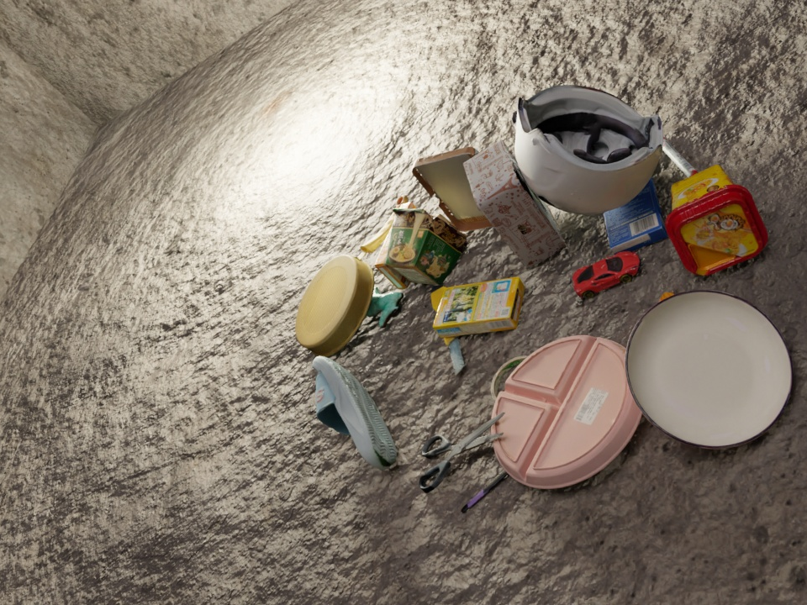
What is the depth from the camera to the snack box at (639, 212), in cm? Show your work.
Edges: (649, 181), (664, 238)
Physical span across the view ≈ 9.3 cm
Span in the image = √((664 - 649)² + (238 - 181)²) = 59 px
Focal length ≈ 770 px
Distance = focal length × physical span / span in the image = 770 × 9.3 / 59 = 121.4 cm
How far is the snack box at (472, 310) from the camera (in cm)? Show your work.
Edges: (431, 303), (524, 290)
Physical span across the view ≈ 15.2 cm
Span in the image = √((524 - 431)² + (303 - 290)²) = 94 px
Distance = focal length × physical span / span in the image = 770 × 15.2 / 94 = 124.5 cm
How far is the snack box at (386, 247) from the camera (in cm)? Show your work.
Edges: (405, 196), (399, 290)
Physical span across the view ≈ 17.6 cm
Span in the image = √((405 - 399)² + (290 - 196)²) = 94 px
Distance = focal length × physical span / span in the image = 770 × 17.6 / 94 = 144.2 cm
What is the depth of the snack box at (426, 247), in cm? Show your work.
Edges: (388, 246), (465, 246)
Physical span across the view ≈ 13.7 cm
Span in the image = 465 - 388 = 77 px
Distance = focal length × physical span / span in the image = 770 × 13.7 / 77 = 137.0 cm
